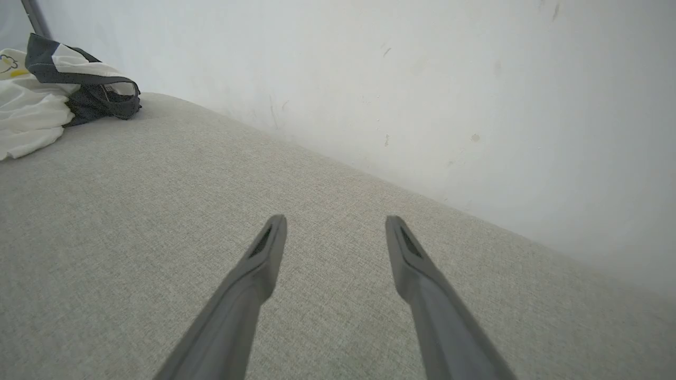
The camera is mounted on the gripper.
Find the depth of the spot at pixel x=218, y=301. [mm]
72 mm
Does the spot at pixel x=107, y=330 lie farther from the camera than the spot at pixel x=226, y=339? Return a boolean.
true
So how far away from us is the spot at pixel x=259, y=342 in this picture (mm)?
143 mm
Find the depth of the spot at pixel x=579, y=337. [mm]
169 mm
